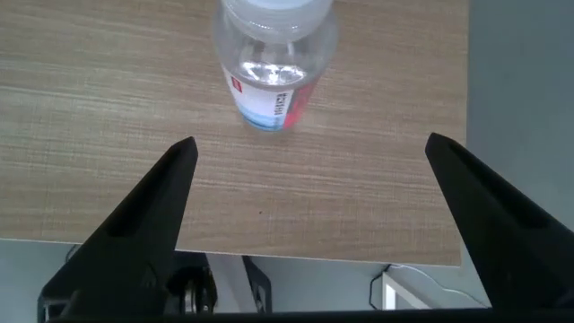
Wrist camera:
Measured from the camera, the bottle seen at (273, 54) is 135 millimetres away.
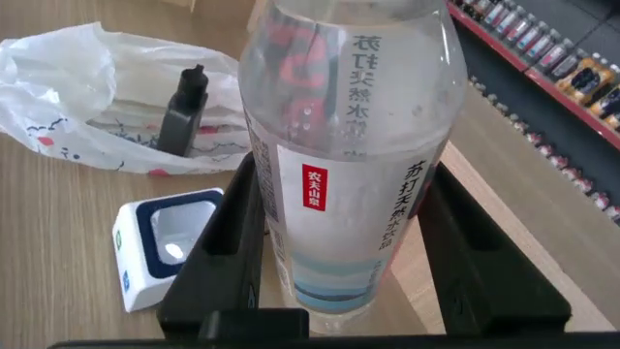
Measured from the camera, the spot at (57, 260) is 314 millimetres away.
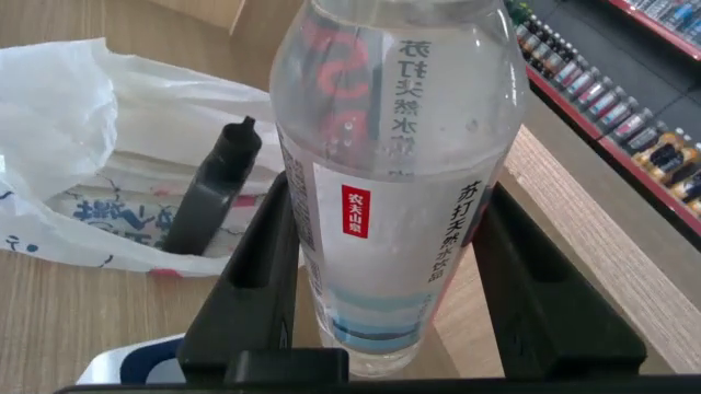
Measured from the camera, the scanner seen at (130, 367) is 213 millimetres away.
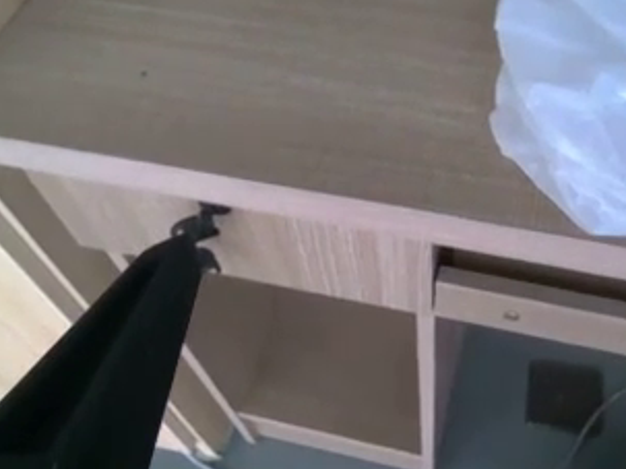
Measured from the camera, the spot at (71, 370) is 98 millimetres away.
